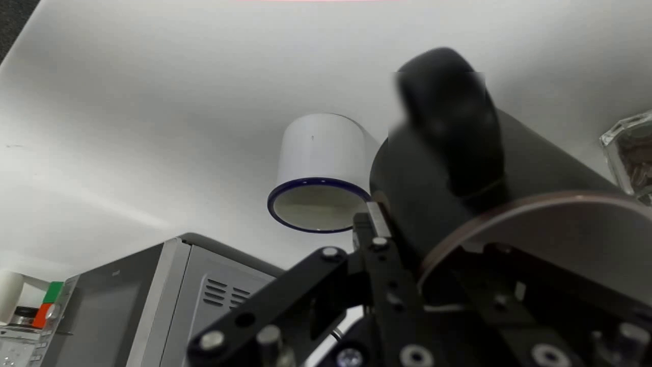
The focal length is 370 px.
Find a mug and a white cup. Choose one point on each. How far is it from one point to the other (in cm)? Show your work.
Mug: pixel (539, 157), depth ≈ 13.3 cm
White cup: pixel (324, 148), depth ≈ 29.7 cm
Difference in the image plane ≈ 8.1 cm
Depth difference = 29.7 − 13.3 = 16.4 cm
Straight-line distance = √(difference in the image plane² + depth difference²) = √(8.1² + 16.4²) = 18.3 cm
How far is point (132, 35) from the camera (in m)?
0.268
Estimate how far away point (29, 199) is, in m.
0.465
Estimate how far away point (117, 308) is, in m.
0.522
